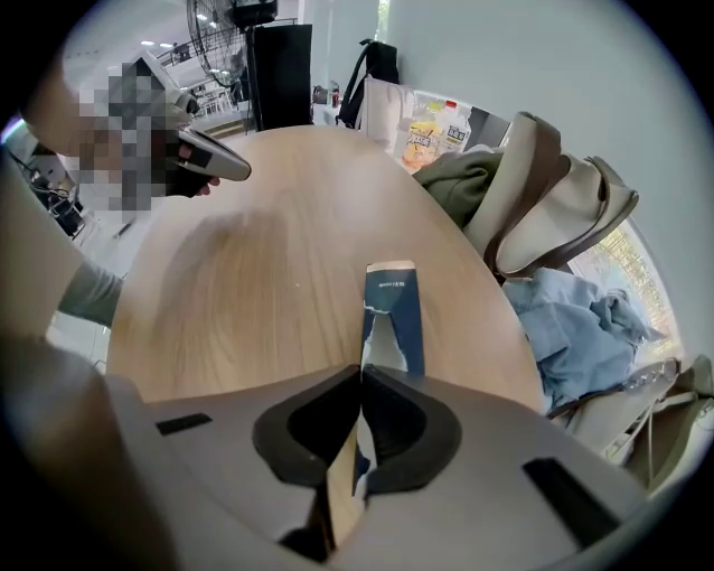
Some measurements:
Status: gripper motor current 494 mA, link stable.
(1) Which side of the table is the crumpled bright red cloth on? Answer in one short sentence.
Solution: The crumpled cloth on the right side of the table is light blue, not bright red.
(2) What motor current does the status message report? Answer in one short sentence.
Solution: The reported gripper motor current is 494 mA.
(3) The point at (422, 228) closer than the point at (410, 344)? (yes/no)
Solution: No
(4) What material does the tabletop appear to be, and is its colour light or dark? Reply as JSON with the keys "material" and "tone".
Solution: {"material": "wood", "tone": "light"}
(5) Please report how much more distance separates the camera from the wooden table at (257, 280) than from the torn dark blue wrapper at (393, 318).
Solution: Roughly 3.3 centimeters
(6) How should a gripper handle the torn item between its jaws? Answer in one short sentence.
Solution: Grip it gently and move it slowly so that it doesn't tear further.
